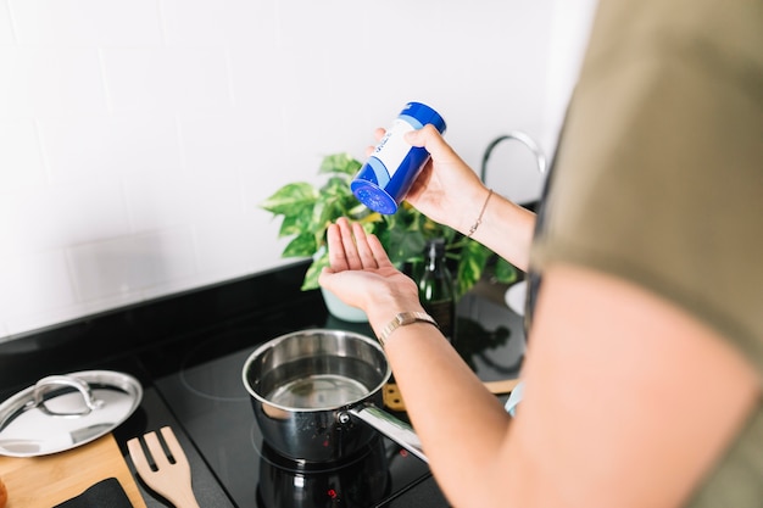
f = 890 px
From the viewpoint of this photo, pixel (276, 126) is 1.35 meters away.
The distance from the camera to the blue salt shaker at (395, 161) is 1.04 meters.
The distance from the camera to the green potted plant at (389, 229) exceeds that to the gold wristwatch at (402, 322) by 0.44 meters.
The range from the camera to the stainless steel saucepan at (322, 395) is 1.15 meters.
Looking through the camera, pixel (491, 123) is about 1.64 meters away.
The distance separating the stainless steel saucepan at (322, 395) and the gold wristwatch at (402, 322) is roughly 0.35 meters.
The straight-line distance between the blue salt shaker at (395, 161) and the green potted plant at (389, 229) is 0.25 meters.
